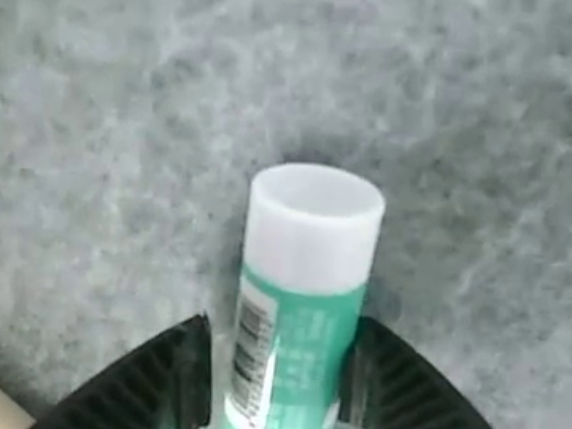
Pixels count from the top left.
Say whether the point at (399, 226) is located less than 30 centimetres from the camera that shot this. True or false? true
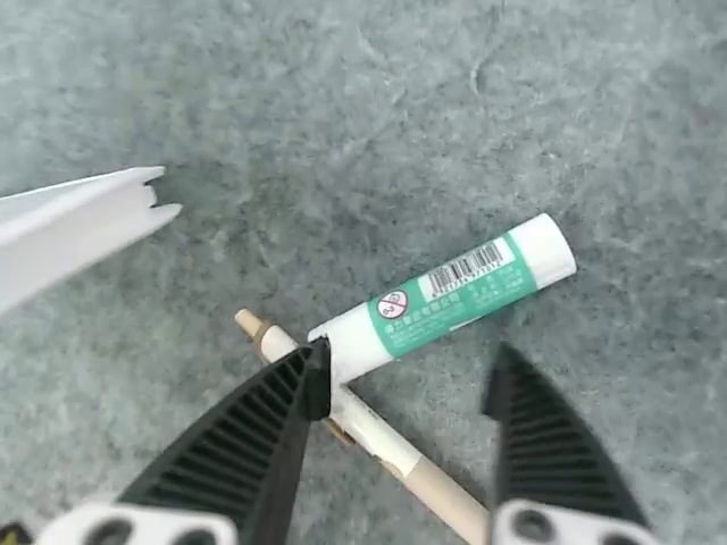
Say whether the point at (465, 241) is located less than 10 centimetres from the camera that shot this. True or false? false
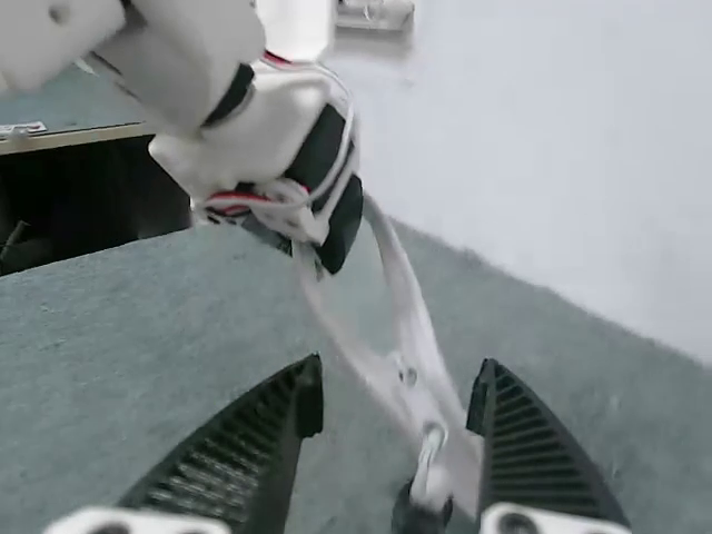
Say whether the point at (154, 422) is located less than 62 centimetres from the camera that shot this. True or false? true
